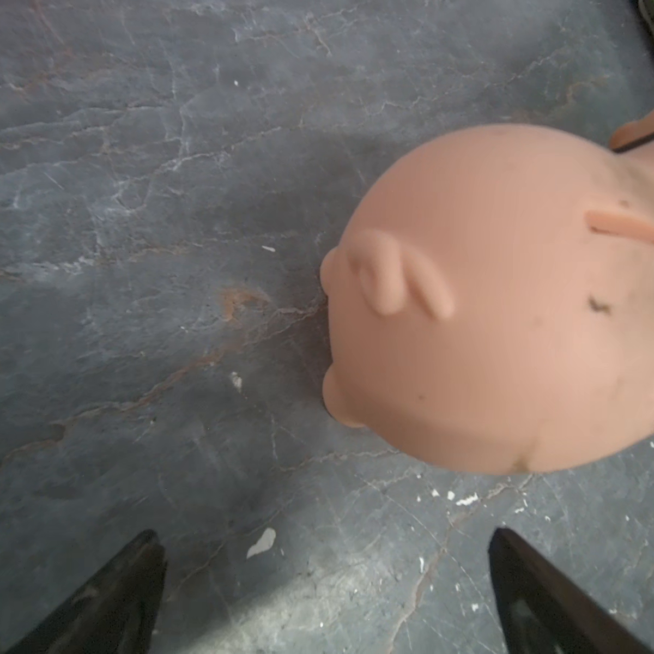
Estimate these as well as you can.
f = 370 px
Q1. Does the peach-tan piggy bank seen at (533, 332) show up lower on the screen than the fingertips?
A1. no

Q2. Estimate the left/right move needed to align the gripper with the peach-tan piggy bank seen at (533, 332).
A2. right 4.4 centimetres

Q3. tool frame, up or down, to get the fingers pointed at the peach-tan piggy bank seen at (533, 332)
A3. up

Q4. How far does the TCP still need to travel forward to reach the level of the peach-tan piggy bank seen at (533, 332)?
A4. 0.6 centimetres

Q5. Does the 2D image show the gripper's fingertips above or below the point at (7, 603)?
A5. above

